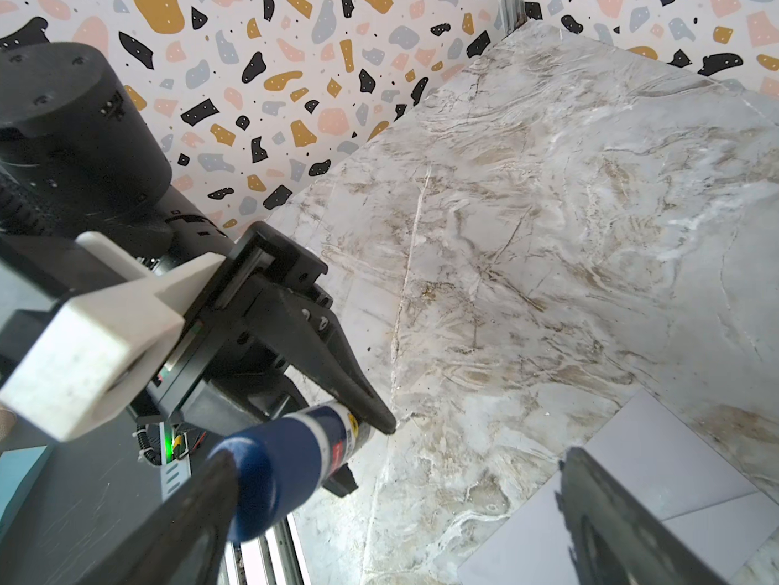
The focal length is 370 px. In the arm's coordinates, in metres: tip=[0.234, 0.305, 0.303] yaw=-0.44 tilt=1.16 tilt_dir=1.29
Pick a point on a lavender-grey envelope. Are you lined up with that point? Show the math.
Lavender-grey envelope: pixel (683, 474)
Where the gripper would land, going straight down: (516, 536)
Offset right in the picture ≈ 0.136 m
Offset up in the picture ≈ 0.034 m
Picture right, in the arm's axes = (cos(yaw), sin(yaw)) = (cos(-0.44), sin(-0.44)) = (0.905, -0.426)
Picture up, in the arm's axes = (-sin(yaw), cos(yaw)) = (0.426, 0.905)
Move = offset right * picture right + offset up * picture up = 0.136 * (0.905, -0.426) + 0.034 * (0.426, 0.905) = (0.138, -0.027) m
Target = tip + move = (0.234, 0.305) + (0.138, -0.027) = (0.372, 0.278) m
Length of the move = sqrt(0.138^2 + (-0.027)^2) = 0.141 m
Lined up (within 0.02 m)? 0.141 >= 0.02, so no
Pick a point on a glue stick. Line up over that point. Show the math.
Glue stick: pixel (280, 467)
Where the gripper would land, going straight down: (516, 536)
Offset right in the picture ≈ -0.031 m
Offset up in the picture ≈ 0.002 m
Picture right, in the arm's axes = (cos(yaw), sin(yaw)) = (cos(-0.44), sin(-0.44)) = (0.905, -0.426)
Picture up, in the arm's axes = (-sin(yaw), cos(yaw)) = (0.426, 0.905)
Move = offset right * picture right + offset up * picture up = -0.031 * (0.905, -0.426) + 0.002 * (0.426, 0.905) = (-0.027, 0.015) m
Target = tip + move = (0.234, 0.305) + (-0.027, 0.015) = (0.207, 0.320) m
Length of the move = sqrt((-0.027)^2 + 0.015^2) = 0.031 m
Lined up before moving (within 0.02 m)? 0.031 >= 0.02, so no
